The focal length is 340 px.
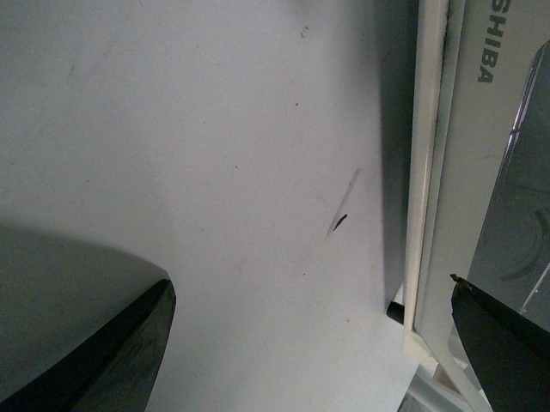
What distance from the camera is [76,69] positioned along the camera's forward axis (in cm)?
6.6

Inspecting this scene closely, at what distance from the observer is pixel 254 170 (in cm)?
11.5

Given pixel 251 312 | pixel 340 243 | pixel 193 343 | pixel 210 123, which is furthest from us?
pixel 340 243

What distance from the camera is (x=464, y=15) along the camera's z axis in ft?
0.387

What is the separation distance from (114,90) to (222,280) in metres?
0.070

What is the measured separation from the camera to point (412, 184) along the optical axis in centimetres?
18.1

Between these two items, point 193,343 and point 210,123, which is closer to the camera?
point 210,123

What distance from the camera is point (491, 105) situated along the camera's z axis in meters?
0.129

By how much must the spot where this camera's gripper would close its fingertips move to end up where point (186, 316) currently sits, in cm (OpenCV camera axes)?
(-3.7, 1.3, 0.9)

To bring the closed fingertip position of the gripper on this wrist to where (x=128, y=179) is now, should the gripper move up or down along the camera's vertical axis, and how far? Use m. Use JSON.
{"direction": "up", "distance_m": 0.029}

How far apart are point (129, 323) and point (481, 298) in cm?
8.8

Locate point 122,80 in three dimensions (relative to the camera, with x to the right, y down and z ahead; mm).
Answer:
(-33, -28, 73)

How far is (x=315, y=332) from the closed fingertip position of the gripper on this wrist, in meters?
0.117

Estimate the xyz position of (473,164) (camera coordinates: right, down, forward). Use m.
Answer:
(0.087, -0.020, 0.149)

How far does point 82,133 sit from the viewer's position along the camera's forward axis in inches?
2.78

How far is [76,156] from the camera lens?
0.234ft

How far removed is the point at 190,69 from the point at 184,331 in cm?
8.0

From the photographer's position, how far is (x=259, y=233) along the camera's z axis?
0.129 meters

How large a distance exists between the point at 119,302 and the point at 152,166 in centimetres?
3.7

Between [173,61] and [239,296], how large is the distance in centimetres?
8.5

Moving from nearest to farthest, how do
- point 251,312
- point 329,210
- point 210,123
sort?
point 210,123 → point 251,312 → point 329,210

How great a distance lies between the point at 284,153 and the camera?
0.411 ft

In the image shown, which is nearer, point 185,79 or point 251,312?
point 185,79

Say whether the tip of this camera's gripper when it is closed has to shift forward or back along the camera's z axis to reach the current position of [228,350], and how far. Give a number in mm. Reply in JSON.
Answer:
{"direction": "forward", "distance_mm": 34}

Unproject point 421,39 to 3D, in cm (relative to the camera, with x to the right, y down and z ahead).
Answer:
(5.6, -6.5, 12.9)

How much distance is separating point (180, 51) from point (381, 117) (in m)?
0.134

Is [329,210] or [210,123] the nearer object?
[210,123]
